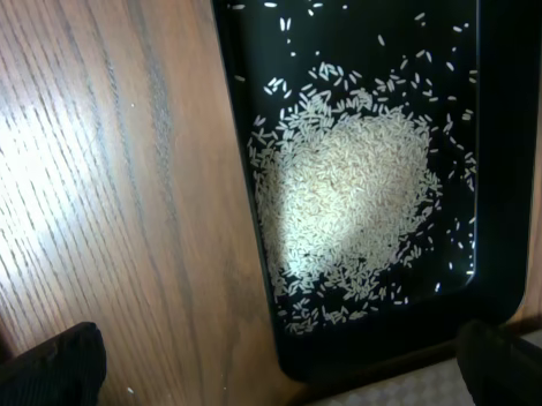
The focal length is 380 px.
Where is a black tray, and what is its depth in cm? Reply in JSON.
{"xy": [323, 353], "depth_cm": 28.1}
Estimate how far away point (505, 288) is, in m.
0.282
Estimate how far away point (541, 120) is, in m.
0.280
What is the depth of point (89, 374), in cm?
9.2
